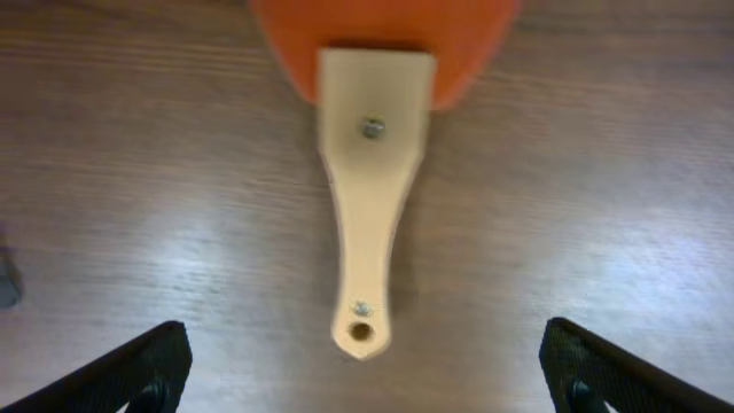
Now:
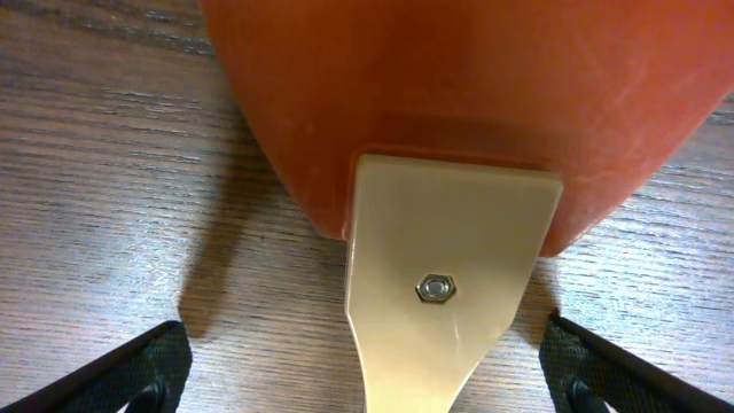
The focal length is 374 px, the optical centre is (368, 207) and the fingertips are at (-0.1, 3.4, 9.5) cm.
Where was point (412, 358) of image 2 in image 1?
[365, 177]
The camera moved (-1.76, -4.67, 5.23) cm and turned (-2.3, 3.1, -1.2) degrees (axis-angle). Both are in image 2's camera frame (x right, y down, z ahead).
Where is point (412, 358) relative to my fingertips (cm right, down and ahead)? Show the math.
Same point in image 1: (365, 177)
Lens distortion: small
Corrected for the turn = (365, 177) rotated by (2.3, -3.1, 1.2) degrees = (345, 161)
Shift in y = 161 − 358 = -197 px
Pixels from centre = 161 − 207 = -46 px
Depth = (focal length × move down − pixels from centre × move ahead) / shift = (374 × (-4.67) − (-46) × 5.23) / (-197) = (-1746.58 − (-240.58)) / (-197) = -1506 / (-197) = 7.6 cm
Right of the camera = (x − centre x) × depth / focal length = (412 − 368) × 7.6 / 374 = 0.9 cm
Down from the camera = (y − centre y) × depth / focal length = (358 − 207) × 7.6 / 374 = 3.1 cm
Offset = (right, down, depth) − fingertips = (0.9, 3.1, 7.6) − (-0.1, 3.4, 9.5) = (1.0, -0.3, -1.9) cm
Between the fingers? maybe
